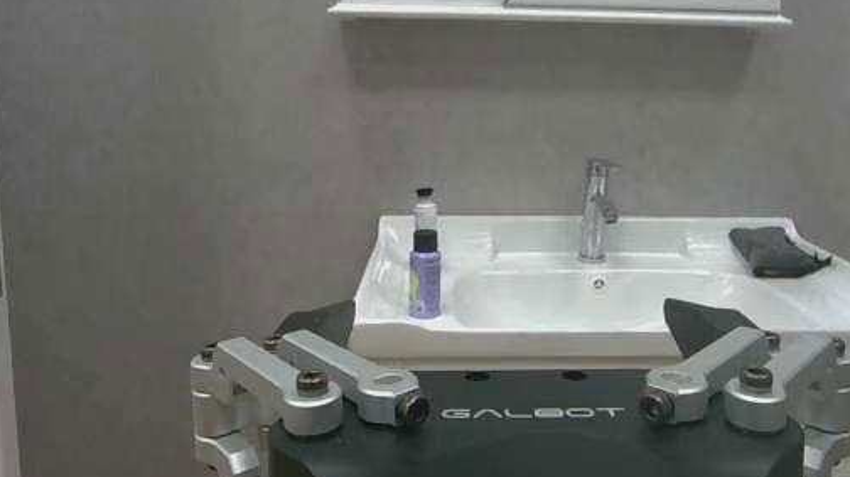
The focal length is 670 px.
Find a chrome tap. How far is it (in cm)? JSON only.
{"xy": [599, 211], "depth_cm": 121.7}
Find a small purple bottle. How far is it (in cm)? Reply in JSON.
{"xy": [427, 248], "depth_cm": 91.6}
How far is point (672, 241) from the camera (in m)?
1.29
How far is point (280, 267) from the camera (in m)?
1.30
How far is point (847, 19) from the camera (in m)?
1.27
